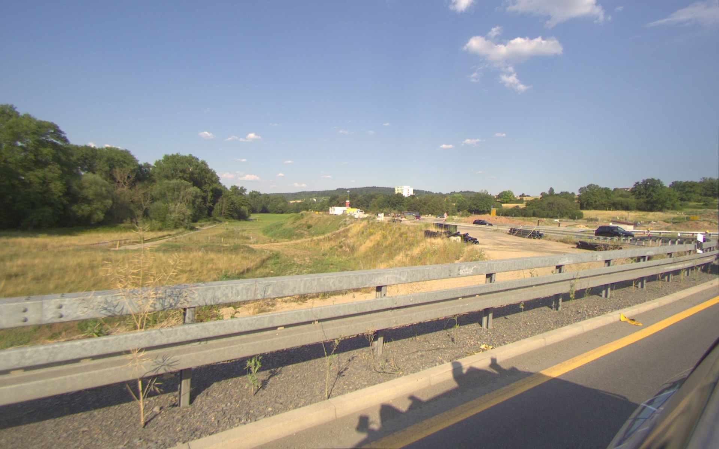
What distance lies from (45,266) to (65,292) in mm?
21142

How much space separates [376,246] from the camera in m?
61.8

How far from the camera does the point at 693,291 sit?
782cm

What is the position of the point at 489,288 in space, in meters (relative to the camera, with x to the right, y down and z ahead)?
(4.19, 2.04, 11.54)

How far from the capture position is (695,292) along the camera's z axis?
311 inches

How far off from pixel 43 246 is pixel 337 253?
5563cm

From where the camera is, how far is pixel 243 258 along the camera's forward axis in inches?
2497

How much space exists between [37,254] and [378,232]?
2187 inches

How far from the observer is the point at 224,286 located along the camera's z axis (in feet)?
108

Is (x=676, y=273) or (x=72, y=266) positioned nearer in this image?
(x=676, y=273)

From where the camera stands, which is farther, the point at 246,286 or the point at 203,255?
the point at 203,255

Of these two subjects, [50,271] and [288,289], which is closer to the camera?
[288,289]

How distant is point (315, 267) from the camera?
58.5 m

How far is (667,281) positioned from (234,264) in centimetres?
5304

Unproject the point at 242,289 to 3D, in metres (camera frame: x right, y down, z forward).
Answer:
(-9.72, 5.79, 32.08)

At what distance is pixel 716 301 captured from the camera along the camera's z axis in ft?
23.6

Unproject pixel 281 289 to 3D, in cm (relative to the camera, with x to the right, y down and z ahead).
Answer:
(-685, 630, 3498)

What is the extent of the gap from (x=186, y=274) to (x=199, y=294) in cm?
1731

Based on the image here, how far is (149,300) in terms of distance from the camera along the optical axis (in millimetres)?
26982

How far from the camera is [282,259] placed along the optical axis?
209ft

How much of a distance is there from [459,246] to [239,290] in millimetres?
18971

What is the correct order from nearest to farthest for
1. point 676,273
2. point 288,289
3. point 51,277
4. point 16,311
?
1. point 676,273
2. point 16,311
3. point 288,289
4. point 51,277

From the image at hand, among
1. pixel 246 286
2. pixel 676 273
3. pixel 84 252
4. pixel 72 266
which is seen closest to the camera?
pixel 676 273
